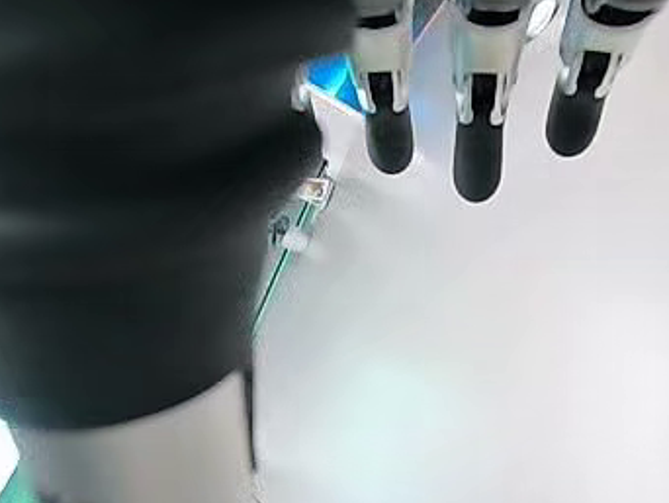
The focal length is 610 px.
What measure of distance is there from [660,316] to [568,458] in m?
0.317

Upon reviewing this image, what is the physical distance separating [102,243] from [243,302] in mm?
17

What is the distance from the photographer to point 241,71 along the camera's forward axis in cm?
6.1

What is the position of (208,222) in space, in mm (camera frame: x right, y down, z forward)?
(-13, -3, 64)

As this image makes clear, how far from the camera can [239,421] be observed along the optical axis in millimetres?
81

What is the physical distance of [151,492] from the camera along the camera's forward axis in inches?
2.95

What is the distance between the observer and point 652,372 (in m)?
1.027

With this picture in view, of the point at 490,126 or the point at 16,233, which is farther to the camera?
the point at 490,126

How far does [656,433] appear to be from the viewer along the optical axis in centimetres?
95.2

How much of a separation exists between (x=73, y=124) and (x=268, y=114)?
1.8 cm

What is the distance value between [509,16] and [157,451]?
120 mm

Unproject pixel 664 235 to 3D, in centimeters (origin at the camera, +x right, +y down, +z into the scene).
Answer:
(65.0, -3.2, 117.0)

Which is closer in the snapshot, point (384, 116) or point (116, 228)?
point (116, 228)

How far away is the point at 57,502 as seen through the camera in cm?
7.6

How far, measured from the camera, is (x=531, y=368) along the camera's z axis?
4.418 ft

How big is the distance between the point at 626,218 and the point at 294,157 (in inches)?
54.77

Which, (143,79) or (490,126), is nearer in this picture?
(143,79)

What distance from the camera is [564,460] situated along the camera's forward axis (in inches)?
43.89

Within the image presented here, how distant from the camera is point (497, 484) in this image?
125.4 centimetres

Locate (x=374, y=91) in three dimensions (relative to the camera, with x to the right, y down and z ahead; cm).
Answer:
(1.1, -4.4, 17.4)

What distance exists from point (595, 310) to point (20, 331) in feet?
4.334
